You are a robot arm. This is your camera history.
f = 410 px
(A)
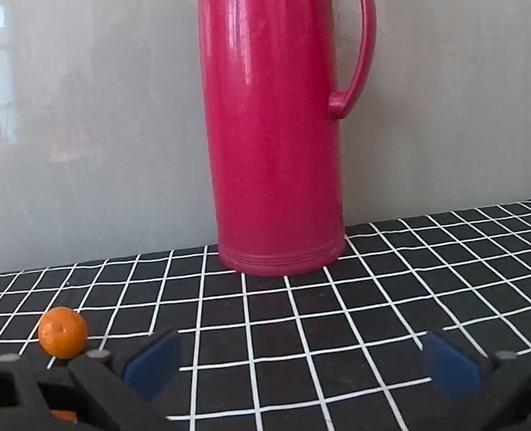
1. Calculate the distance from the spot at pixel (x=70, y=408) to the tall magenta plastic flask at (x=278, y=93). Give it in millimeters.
300 mm
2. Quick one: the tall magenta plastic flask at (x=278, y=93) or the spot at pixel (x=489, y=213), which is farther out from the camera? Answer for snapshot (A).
The spot at pixel (x=489, y=213)
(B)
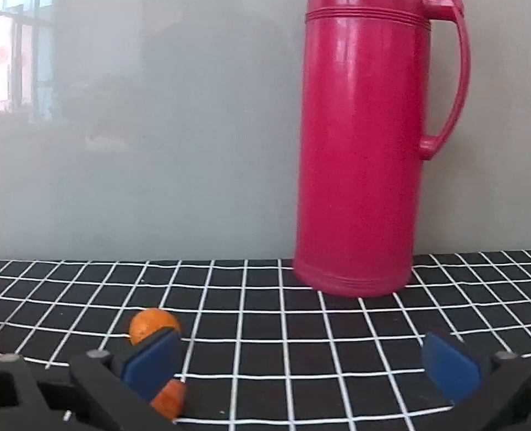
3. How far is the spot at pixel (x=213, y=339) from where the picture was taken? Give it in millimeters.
328 mm
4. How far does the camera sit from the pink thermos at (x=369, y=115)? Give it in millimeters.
354 mm
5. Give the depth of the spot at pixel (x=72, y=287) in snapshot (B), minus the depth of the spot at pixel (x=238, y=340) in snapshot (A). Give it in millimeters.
118 mm
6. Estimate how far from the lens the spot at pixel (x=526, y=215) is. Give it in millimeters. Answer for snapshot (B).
499 mm
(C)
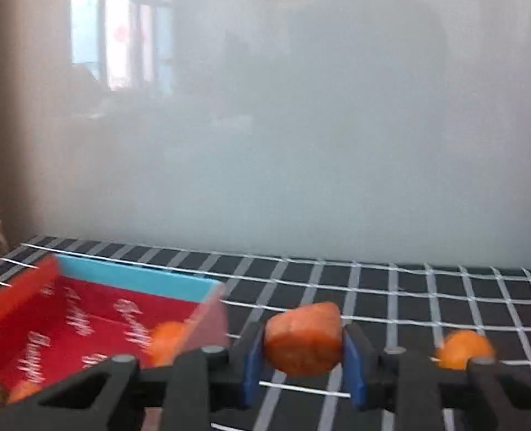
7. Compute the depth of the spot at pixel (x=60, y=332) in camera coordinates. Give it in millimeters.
313 mm
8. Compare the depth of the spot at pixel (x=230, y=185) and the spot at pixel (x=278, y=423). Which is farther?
The spot at pixel (x=230, y=185)
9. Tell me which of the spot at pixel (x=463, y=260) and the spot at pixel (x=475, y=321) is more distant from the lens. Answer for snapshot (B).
The spot at pixel (x=463, y=260)
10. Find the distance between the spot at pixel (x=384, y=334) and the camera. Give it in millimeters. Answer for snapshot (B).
331 mm
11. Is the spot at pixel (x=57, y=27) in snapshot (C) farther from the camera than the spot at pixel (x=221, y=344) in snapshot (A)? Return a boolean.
True
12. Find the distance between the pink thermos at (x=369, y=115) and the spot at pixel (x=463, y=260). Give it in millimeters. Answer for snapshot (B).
244 mm
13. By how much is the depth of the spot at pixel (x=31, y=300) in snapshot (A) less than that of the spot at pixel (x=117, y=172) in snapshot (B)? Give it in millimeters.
114 mm
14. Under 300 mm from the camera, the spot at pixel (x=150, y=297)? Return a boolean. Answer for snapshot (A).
False
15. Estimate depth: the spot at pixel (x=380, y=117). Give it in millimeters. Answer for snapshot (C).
407 mm
